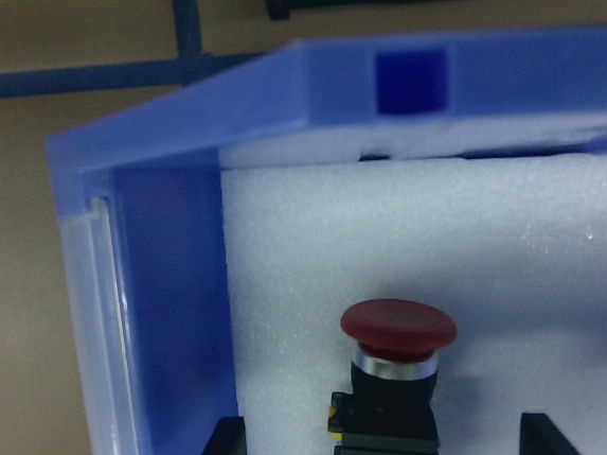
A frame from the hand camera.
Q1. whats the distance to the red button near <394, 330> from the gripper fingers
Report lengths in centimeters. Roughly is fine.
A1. It's 3 centimeters.

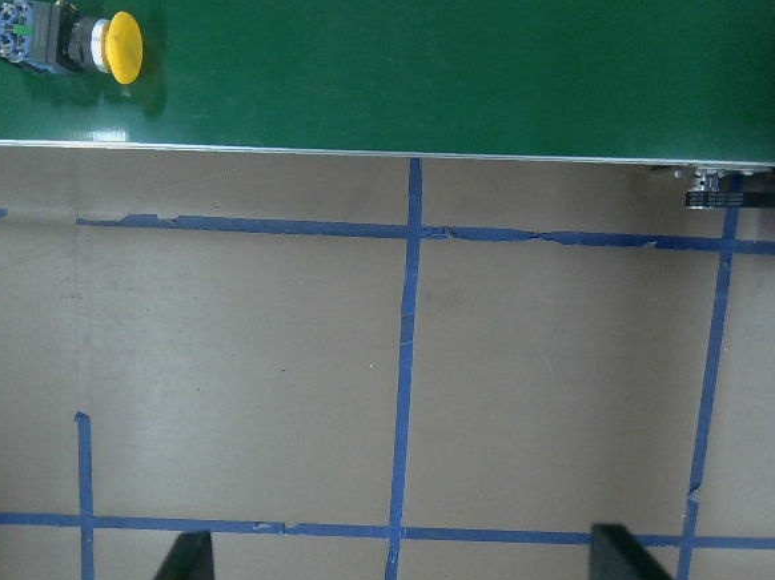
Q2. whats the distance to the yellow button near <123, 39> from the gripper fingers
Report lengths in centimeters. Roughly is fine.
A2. It's 33 centimeters.

